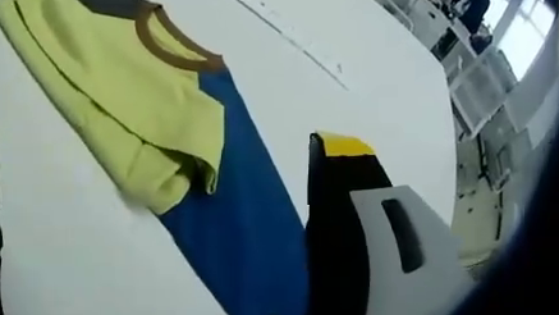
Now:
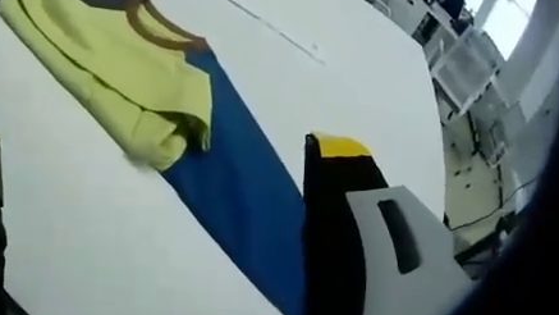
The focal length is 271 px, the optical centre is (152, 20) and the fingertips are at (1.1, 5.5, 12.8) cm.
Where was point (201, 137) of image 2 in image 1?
[207, 180]
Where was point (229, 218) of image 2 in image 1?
[228, 265]
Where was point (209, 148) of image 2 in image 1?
[214, 191]
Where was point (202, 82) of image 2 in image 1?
[215, 115]
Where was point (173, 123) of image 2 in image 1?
[176, 162]
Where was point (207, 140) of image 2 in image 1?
[214, 183]
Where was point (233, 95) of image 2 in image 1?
[248, 127]
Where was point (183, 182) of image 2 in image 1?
[182, 228]
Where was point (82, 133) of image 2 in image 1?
[72, 166]
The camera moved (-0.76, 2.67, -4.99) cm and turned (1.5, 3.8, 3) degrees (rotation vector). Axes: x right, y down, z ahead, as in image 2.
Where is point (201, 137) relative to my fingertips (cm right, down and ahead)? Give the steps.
Match in image 1: (207, 180)
Lens distortion: too large to triangulate
Depth by eye ≈ 26.5 cm
Right of the camera ≈ 5.2 cm
Down from the camera ≈ 12.4 cm
From the fingertips = (right, down, depth) - fingertips = (5.2, 12.4, 26.5) - (1.1, 5.5, 12.8) = (4.1, 6.9, 13.7) cm
Between the fingers? no
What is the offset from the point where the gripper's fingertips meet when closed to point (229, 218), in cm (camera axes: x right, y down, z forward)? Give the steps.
Match in image 1: (228, 265)
Lens distortion: too large to triangulate
Depth by eye ≈ 20.9 cm
Right of the camera ≈ 7.7 cm
Down from the camera ≈ 19.7 cm
From the fingertips = (right, down, depth) - fingertips = (7.7, 19.7, 20.9) - (1.1, 5.5, 12.8) = (6.6, 14.2, 8.1) cm
Between the fingers? no
